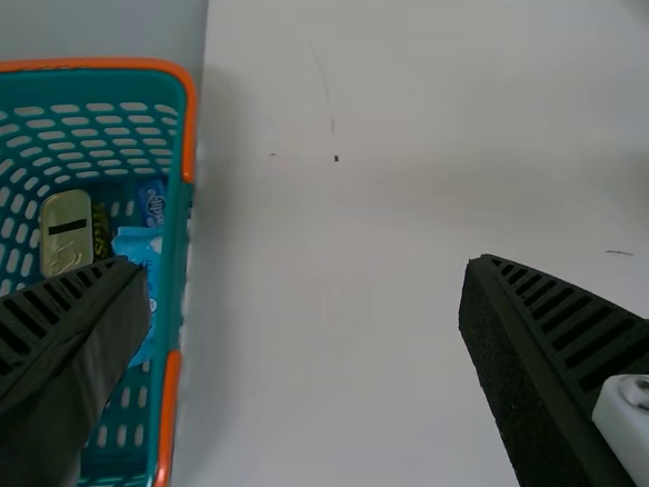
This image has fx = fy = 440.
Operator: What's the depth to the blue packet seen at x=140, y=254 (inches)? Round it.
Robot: 18 in.
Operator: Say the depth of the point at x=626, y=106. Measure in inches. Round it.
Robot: 16 in.
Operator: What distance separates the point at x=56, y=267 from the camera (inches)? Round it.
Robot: 18 in.
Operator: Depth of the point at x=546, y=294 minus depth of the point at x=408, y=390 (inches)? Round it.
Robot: -9 in.
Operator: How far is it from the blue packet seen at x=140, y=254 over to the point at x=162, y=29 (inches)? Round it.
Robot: 11 in.
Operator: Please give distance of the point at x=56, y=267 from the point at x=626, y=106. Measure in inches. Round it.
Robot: 24 in.
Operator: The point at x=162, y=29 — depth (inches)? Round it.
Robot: 20 in.
